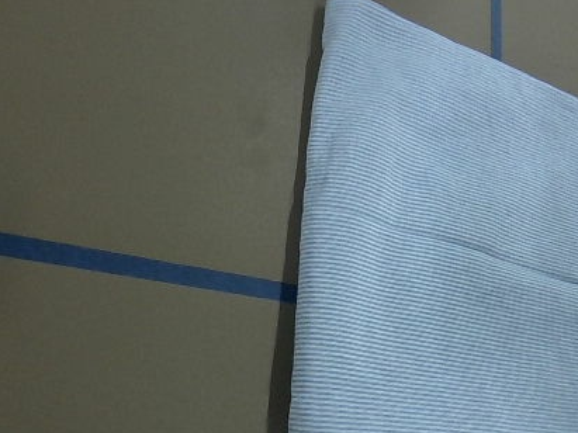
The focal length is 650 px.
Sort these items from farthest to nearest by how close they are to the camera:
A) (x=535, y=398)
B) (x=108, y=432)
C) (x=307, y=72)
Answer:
(x=535, y=398), (x=307, y=72), (x=108, y=432)

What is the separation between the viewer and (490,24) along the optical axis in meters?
0.433

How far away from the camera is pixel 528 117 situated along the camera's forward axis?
43.2 centimetres

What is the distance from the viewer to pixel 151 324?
28.5cm

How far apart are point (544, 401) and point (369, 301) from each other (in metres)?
0.139

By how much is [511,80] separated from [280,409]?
0.867ft

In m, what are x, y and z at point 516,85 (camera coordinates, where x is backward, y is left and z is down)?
(-0.432, -0.150, -0.086)

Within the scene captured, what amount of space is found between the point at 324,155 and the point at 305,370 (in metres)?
0.112

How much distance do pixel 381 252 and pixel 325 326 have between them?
56 millimetres

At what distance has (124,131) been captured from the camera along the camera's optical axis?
296 mm

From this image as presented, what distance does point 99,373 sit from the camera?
0.886ft

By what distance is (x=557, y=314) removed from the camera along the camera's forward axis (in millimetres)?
408

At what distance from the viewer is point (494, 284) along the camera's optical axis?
38.5 cm

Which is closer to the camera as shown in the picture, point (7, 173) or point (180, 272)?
point (7, 173)

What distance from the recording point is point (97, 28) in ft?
0.981

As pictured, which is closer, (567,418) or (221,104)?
(221,104)

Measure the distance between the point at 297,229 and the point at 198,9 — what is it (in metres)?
0.119

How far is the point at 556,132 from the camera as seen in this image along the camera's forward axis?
44.3 centimetres

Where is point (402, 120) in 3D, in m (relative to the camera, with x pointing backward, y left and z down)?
(-0.377, -0.065, -0.055)

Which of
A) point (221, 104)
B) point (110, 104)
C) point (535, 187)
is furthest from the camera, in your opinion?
point (535, 187)

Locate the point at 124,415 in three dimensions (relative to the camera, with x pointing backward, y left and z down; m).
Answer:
(-0.272, 0.069, 0.084)

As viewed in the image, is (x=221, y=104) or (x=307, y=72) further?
(x=307, y=72)
